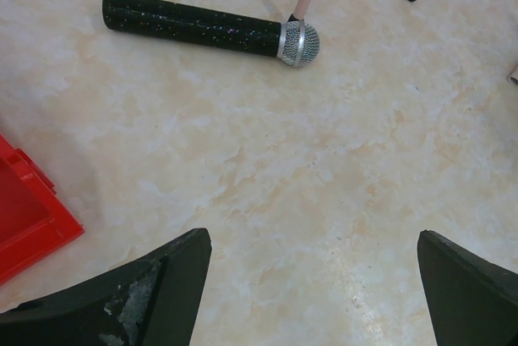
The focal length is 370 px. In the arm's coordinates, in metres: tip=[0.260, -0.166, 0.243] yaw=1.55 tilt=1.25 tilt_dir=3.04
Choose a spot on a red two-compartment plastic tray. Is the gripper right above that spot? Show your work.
Red two-compartment plastic tray: pixel (10, 222)
Where the gripper would land: (252, 295)
Offset right in the picture ≈ -0.215 m
Offset up in the picture ≈ 0.054 m
Picture right, in the arm's axes = (cos(yaw), sin(yaw)) = (cos(1.55), sin(1.55)) = (0.021, 1.000)
Picture up, in the arm's axes = (-sin(yaw), cos(yaw)) = (-1.000, 0.021)
Move = offset right · picture right + offset up · picture up = -0.215 · (0.021, 1.000) + 0.054 · (-1.000, 0.021) = (-0.059, -0.214) m
Goal = tip + move = (0.260, -0.166) + (-0.059, -0.214) = (0.201, -0.380) m
Length of the move = √((-0.059)² + (-0.214)²) = 0.222 m
Lined up (within 0.02 m)? 0.222 ≥ 0.02, so no
